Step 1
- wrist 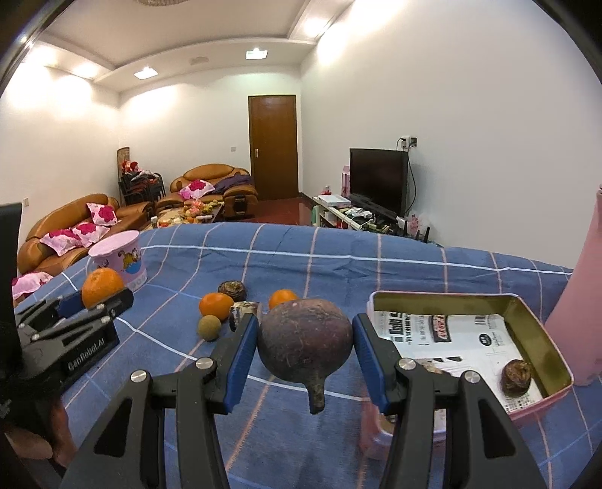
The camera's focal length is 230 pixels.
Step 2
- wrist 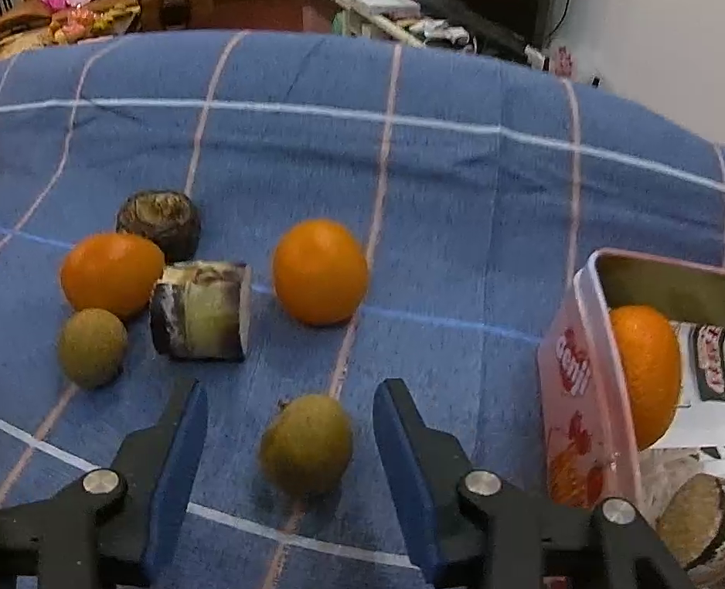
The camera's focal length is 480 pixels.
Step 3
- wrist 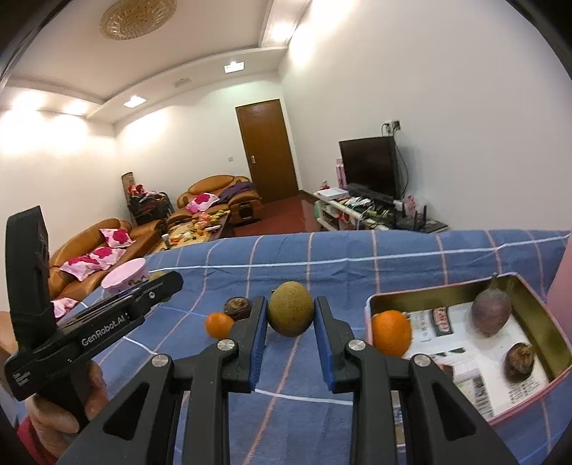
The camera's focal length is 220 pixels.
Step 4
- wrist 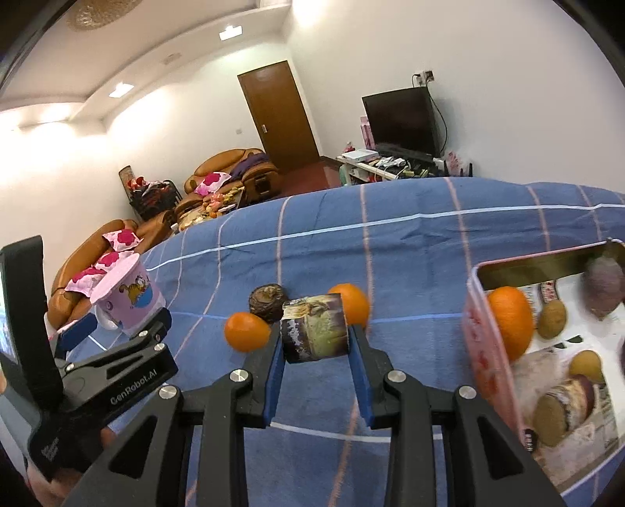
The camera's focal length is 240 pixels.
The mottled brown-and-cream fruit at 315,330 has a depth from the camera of 10.3 cm.
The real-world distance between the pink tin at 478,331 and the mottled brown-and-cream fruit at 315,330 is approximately 9.8 cm.
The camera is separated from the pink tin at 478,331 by 11.5 cm.
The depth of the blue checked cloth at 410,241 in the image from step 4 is 19.5 cm.
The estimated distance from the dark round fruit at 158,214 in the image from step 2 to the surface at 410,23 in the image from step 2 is 172.1 cm.
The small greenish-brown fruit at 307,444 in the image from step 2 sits 12.0 cm from the camera.
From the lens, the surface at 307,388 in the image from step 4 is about 15.1 cm away.
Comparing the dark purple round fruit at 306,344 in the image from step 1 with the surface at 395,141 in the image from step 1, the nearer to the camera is the dark purple round fruit at 306,344 in the image from step 1.
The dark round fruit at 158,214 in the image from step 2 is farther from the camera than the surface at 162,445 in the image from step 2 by 10.0 cm.
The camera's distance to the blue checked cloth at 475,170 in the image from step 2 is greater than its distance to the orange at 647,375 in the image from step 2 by 7.7 cm.
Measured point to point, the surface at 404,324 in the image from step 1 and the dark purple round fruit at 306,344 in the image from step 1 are 17.3 cm apart.
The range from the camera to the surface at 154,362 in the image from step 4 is 10.2 cm.
